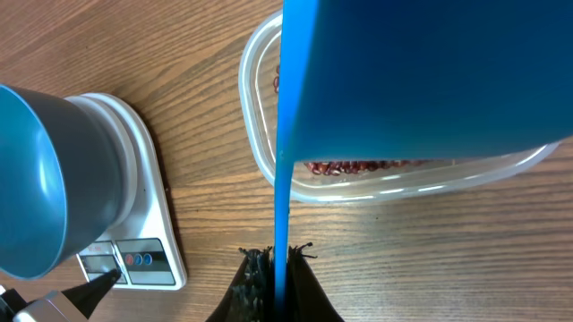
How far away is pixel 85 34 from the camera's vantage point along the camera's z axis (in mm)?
324

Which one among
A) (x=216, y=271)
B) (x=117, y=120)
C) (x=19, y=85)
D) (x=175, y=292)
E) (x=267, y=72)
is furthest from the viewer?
(x=19, y=85)

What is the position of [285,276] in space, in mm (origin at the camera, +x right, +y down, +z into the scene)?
(0, 30, 74)

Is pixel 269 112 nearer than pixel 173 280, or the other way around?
pixel 269 112

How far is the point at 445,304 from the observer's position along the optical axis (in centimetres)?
21.9

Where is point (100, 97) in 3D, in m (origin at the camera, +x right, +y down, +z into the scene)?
(-0.186, -0.064, 0.292)

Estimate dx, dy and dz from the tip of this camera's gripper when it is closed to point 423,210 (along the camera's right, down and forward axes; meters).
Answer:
(0.105, 0.003, 0.122)

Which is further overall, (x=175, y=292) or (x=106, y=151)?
(x=175, y=292)

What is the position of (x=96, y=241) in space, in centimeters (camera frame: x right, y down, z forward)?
(-21.5, 9.4, 33.0)

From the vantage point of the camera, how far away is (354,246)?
9.45 inches

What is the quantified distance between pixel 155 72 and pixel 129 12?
0.070m

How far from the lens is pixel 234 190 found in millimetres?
276

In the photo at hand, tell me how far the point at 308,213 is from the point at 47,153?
28.1 centimetres

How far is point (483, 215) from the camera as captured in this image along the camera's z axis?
0.202m

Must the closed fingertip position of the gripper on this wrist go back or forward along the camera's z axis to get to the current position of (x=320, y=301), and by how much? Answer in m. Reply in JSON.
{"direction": "back", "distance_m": 0.033}

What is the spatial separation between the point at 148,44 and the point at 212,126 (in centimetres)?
11.2

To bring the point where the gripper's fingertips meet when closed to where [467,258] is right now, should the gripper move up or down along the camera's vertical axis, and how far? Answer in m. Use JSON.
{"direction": "down", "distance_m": 0.037}

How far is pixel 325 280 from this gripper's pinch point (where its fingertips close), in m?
0.178

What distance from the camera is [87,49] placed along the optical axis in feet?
1.070

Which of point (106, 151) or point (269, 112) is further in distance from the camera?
point (106, 151)

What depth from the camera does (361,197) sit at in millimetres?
161

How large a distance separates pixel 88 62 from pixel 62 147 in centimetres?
16.3

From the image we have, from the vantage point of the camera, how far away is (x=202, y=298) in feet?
1.015

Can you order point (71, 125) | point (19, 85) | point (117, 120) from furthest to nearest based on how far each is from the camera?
point (19, 85) > point (117, 120) > point (71, 125)

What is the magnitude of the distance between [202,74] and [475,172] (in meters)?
0.232

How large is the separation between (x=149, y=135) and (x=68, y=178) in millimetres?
94

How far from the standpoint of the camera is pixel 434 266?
0.718ft
